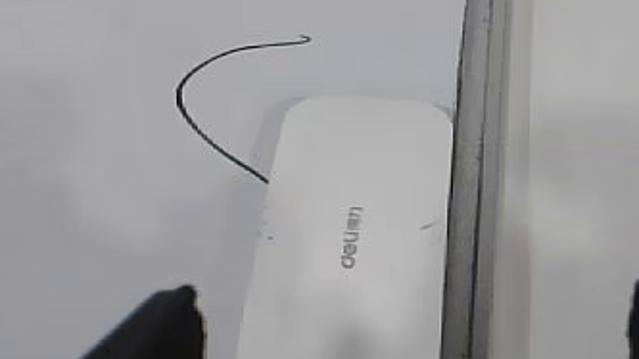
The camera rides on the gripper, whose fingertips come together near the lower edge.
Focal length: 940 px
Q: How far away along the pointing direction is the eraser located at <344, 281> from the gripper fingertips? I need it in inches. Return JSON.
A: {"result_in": 5.9}
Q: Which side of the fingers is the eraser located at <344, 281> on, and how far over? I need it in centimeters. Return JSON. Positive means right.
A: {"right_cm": -1.8}
